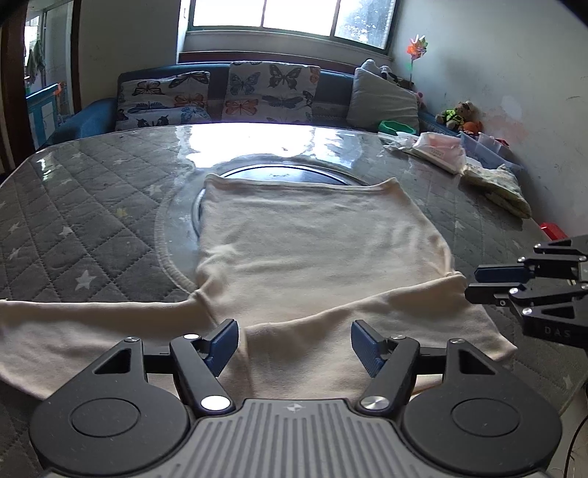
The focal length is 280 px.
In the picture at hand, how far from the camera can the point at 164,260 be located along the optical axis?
23.7cm

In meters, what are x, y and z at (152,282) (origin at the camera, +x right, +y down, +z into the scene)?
(-0.125, 0.021, 0.216)

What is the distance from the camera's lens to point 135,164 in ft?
1.199

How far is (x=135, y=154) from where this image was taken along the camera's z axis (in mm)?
393

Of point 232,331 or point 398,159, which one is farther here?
point 398,159

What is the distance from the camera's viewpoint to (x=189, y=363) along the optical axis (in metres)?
0.079

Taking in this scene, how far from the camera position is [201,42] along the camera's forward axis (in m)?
1.708

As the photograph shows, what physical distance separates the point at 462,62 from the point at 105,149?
2.389m

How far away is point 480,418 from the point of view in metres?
0.045

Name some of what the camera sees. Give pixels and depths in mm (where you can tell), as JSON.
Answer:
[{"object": "grey quilted star cover", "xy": [81, 220], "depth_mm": 257}, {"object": "round glass turntable", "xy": [286, 171]}]

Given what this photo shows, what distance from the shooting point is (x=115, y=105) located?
126.5cm

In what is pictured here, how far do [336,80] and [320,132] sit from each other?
4.980 feet

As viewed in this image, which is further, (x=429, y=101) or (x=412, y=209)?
(x=429, y=101)

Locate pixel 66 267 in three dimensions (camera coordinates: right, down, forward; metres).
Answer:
(-0.234, 0.009, 0.206)

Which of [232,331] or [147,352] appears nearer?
[147,352]

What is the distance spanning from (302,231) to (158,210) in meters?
0.171

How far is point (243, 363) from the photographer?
161 millimetres

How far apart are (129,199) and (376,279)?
310mm
